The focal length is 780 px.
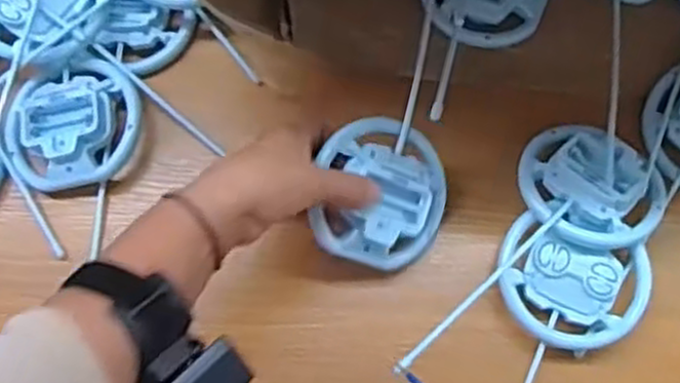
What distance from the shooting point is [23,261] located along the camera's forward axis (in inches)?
24.17

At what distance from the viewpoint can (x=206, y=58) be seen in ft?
2.112

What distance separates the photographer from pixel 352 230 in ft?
1.750

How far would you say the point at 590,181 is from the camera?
1.777 feet

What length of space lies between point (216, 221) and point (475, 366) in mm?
222

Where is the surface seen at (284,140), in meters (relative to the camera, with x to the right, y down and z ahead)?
(-0.035, -0.032, 0.500)

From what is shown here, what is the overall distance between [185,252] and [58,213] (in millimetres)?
226

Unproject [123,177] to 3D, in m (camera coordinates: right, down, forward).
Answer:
(-0.167, -0.011, 0.614)

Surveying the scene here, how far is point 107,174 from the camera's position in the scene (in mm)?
594

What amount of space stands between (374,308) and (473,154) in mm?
142

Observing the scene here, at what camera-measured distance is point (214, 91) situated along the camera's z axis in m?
0.653

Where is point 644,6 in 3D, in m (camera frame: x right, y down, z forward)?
(0.233, -0.141, 0.589)

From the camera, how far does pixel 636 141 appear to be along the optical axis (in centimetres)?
57.4

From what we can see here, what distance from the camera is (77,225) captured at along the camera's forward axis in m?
0.620

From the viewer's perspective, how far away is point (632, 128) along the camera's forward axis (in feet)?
1.886

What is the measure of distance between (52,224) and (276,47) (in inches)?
8.67
